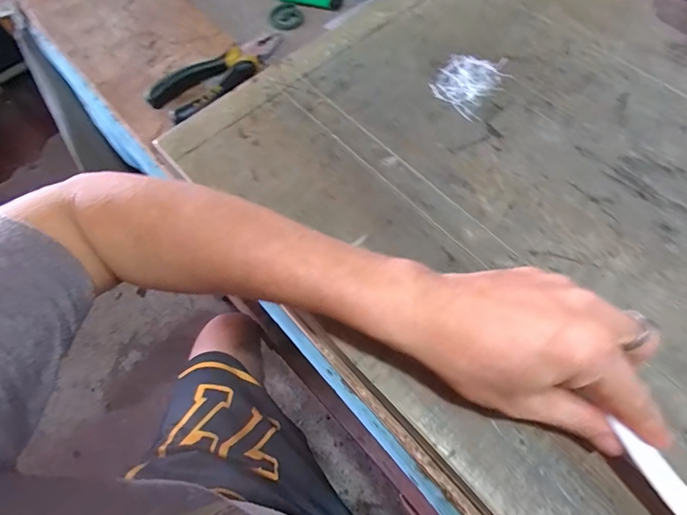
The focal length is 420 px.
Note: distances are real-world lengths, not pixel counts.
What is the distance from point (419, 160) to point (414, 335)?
19.0 cm

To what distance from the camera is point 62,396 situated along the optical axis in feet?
3.627

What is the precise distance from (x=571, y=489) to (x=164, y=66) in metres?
0.521

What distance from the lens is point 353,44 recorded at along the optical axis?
426 mm

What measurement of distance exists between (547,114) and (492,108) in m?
0.049

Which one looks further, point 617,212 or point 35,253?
point 617,212

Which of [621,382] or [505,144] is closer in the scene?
[621,382]

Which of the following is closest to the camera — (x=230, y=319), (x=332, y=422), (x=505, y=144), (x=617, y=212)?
(x=617, y=212)

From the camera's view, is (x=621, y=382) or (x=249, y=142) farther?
(x=249, y=142)

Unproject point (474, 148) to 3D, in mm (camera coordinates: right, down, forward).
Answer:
(114, -95, 367)

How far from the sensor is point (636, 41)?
16.50 inches

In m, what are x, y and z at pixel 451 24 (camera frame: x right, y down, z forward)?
(0.111, -0.240, 0.430)

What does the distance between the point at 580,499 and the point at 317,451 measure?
855mm

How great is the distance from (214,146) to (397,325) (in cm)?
25.5

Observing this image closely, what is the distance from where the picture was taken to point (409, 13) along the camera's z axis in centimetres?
44.5

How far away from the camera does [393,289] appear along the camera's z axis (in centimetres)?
23.0

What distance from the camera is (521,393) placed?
0.215m

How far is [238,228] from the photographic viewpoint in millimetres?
250

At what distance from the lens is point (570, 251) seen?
12.66 inches

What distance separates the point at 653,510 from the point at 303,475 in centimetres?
42.8

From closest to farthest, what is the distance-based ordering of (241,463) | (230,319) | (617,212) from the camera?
1. (617,212)
2. (241,463)
3. (230,319)

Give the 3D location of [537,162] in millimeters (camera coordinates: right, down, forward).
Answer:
(163, -80, 357)

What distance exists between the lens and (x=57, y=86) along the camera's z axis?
0.563m
